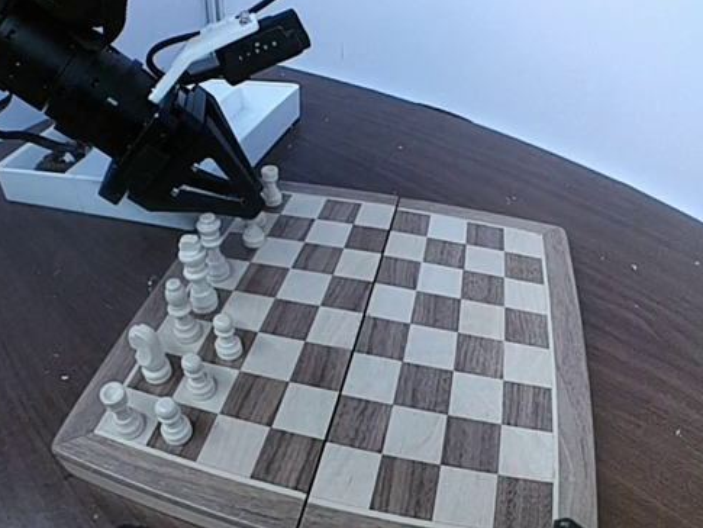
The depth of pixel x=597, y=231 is 17.1 inches.
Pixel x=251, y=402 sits 9.9 inches from the camera.
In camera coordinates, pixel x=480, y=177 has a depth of 19.6 inches.
